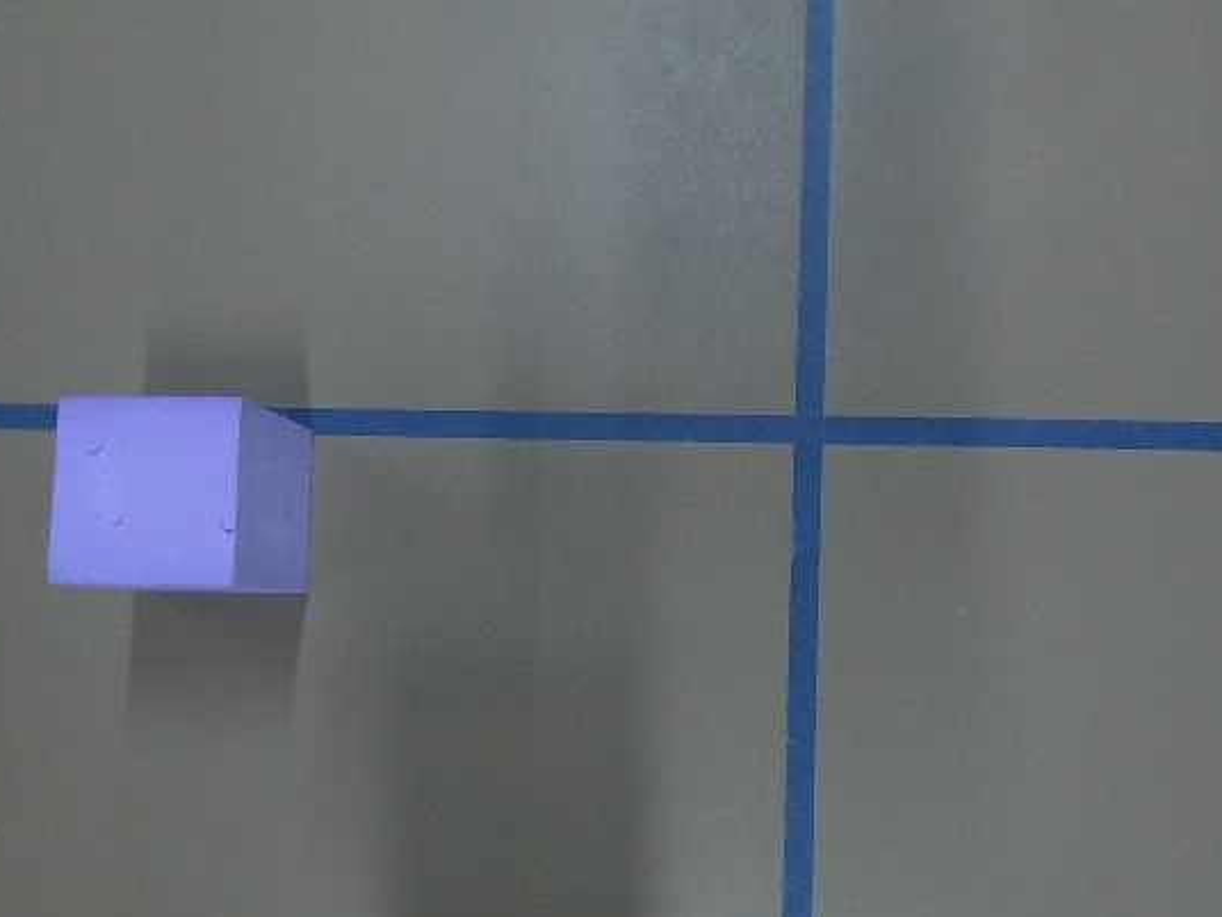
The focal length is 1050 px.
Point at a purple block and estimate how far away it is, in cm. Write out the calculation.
Position in the image: (181, 491)
Edge pixels: (53, 489), (308, 497)
Span in the image = sqrt((308 - 53)^2 + (497 - 489)^2) = 255 px
Physical span ≈ 8.1 cm
Distance from the camera = focal length * physical span / span in the image = 1050 * 8.1 / 255 = 33.4 cm
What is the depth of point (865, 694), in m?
0.367
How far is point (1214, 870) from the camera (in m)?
0.353
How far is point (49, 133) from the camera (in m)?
0.410
